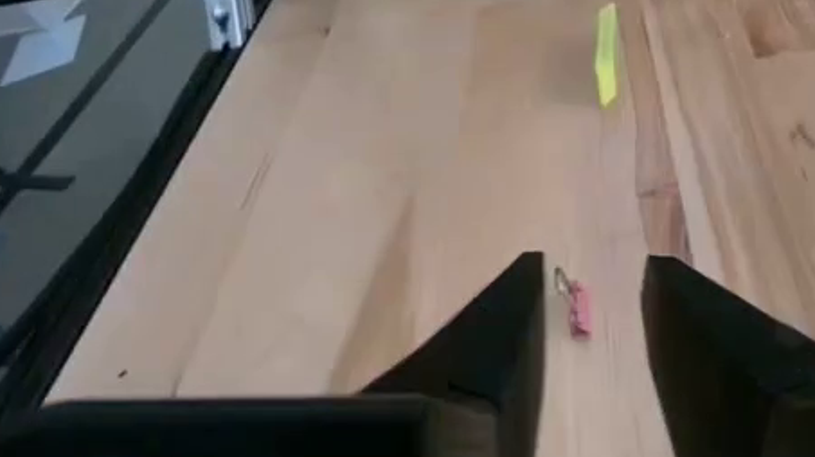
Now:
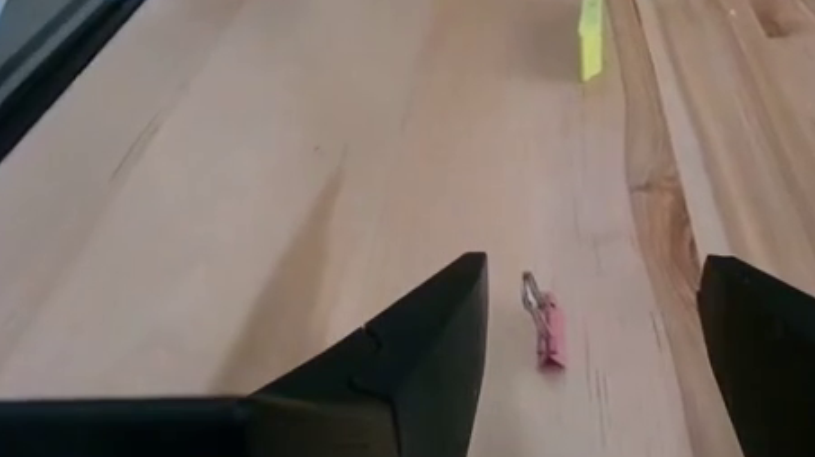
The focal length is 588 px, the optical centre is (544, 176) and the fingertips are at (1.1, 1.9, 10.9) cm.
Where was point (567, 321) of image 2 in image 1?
[590, 301]
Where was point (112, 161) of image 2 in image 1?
[240, 194]
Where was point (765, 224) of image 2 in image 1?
[744, 220]
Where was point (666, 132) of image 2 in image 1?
[668, 146]
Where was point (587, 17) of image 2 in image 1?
[601, 55]
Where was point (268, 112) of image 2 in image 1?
[352, 146]
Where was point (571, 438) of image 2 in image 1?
[595, 386]
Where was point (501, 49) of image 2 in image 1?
[532, 79]
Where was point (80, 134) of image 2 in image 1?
[212, 172]
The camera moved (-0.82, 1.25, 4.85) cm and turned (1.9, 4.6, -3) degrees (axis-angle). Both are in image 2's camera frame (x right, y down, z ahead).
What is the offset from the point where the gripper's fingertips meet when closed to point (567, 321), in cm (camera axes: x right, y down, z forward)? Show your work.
Same point in image 1: (590, 301)
Lens distortion: small
Corrected for the turn = (590, 301) rotated by (-1.9, -4.6, 3) degrees = (536, 322)
Disparity in x = 536 − 567 = -31 px
Pixels from centre = 536 − 544 = -8 px
Depth = (focal length × move right − pixels from centre × move ahead) ÷ disparity = (588 × (-0.82) − (-8) × 4.85) ÷ (-31) = (-482.16 − (-38.8)) ÷ (-31) = -443.36 ÷ (-31) = 14.3 cm
Right of the camera = (x − centre x) × depth ÷ focal length = (567 − 544) × 14.3 ÷ 588 = 0.6 cm
Down from the camera = (y − centre y) × depth ÷ focal length = (321 − 176) × 14.3 ÷ 588 = 3.5 cm
Offset = (right, down, depth) − fingertips = (0.6, 3.5, 14.3) − (1.1, 1.9, 10.9) = (-0.5, 1.6, 3.4) cm
Between the fingers? no
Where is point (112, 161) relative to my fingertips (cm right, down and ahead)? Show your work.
Same point in image 1: (240, 194)
Lens distortion: small
Corrected for the turn = (240, 194) rotated by (-1.9, -4.6, 3) degrees = (176, 197)
Disparity in x = 176 − 112 = 64 px
Pixels from centre = 176 − 544 = -368 px
Depth = (focal length × move right − pixels from centre × move ahead) ÷ disparity = (588 × (-0.82) − (-368) × 4.85) ÷ 64 = (-482.16 − (-1784.8)) ÷ 64 = 1302.64 ÷ 64 = 20.4 cm
Right of the camera ≈ -15.2 cm
Down from the camera ≈ -0.5 cm
Offset = (right, down, depth) − fingertips = (-15.2, -0.5, 20.4) − (1.1, 1.9, 10.9) = (-16.3, -2.4, 9.5) cm
Between the fingers? no
